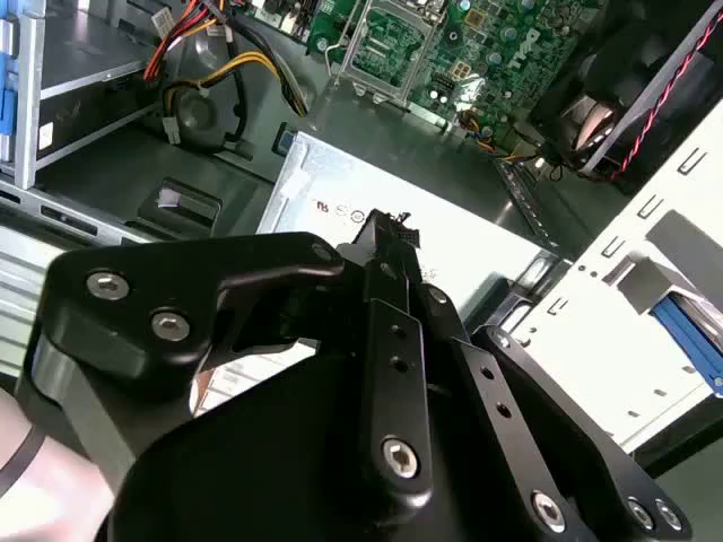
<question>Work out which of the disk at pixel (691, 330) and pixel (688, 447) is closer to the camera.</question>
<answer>The disk at pixel (691, 330).</answer>
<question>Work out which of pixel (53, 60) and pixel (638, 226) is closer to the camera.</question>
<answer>Pixel (638, 226).</answer>
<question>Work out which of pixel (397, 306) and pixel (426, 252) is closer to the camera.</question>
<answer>Pixel (397, 306).</answer>
